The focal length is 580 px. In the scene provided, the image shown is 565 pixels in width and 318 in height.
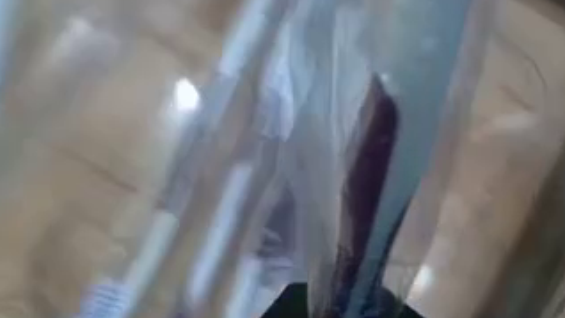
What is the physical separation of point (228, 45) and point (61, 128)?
0.259 ft

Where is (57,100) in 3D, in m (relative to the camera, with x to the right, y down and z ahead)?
(-0.095, -0.024, 0.245)

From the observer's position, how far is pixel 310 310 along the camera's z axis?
9.2 centimetres

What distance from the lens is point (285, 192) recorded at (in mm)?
238

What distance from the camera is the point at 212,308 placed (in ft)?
0.776

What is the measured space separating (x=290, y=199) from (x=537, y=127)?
0.124 metres

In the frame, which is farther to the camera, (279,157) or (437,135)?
(437,135)

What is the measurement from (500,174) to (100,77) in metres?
0.184

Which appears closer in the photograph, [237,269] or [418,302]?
[237,269]

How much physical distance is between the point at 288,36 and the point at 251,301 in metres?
0.113

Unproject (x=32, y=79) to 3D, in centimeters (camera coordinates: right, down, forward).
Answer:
(-10.5, -3.3, 24.4)

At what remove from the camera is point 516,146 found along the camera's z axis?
26.9 cm

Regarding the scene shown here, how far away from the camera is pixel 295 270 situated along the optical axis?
0.781ft

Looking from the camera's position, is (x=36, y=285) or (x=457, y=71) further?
(x=457, y=71)

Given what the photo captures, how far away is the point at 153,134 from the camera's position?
0.814 ft

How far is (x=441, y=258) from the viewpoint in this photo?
260 millimetres

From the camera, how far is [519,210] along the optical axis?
0.267m

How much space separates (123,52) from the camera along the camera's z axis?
250 millimetres

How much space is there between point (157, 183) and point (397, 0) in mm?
127

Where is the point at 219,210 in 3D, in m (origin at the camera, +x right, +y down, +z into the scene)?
(-0.026, 0.022, 0.241)
